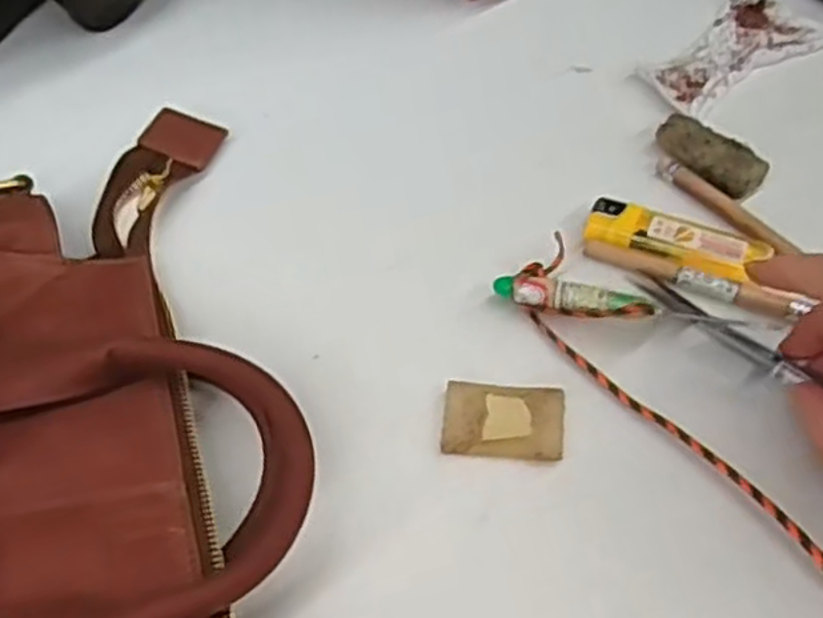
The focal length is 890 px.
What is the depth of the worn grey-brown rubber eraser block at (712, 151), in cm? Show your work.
Opposite edges: (660, 124), (760, 187)
Actual span ≈ 5.4 cm
Span in the image = √((760 - 660)² + (187 - 124)²) = 118 px
Depth = focal length × actual span / span in the image = 890 × 5.4 / 118 = 40.7 cm
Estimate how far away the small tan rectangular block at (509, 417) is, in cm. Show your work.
Opposite edges: (442, 418), (564, 426)
Actual span ≈ 4.8 cm
Span in the image = √((564 - 442)² + (426 - 418)²) = 122 px
Depth = focal length × actual span / span in the image = 890 × 4.8 / 122 = 35.0 cm
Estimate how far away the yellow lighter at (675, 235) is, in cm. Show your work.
Opposite edges: (588, 213), (766, 260)
Actual span ≈ 7.9 cm
Span in the image = √((766 - 588)² + (260 - 213)²) = 184 px
Depth = focal length × actual span / span in the image = 890 × 7.9 / 184 = 38.2 cm
